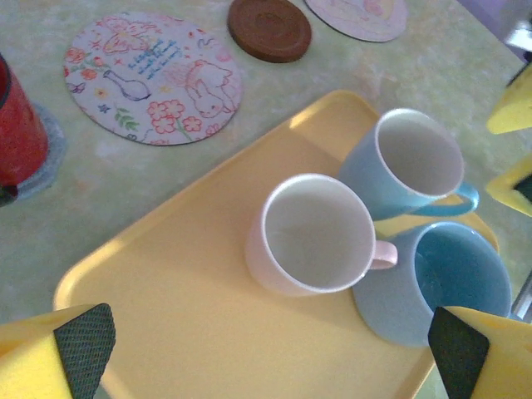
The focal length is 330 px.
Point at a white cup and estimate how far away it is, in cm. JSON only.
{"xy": [311, 245], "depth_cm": 29.3}
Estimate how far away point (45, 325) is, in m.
0.077
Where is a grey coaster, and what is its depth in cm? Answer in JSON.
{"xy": [43, 178], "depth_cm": 27.6}
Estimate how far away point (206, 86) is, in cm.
35.9
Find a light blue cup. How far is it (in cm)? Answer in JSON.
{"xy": [447, 266], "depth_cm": 30.4}
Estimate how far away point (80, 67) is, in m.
0.328
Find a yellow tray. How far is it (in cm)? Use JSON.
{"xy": [202, 334], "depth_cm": 26.6}
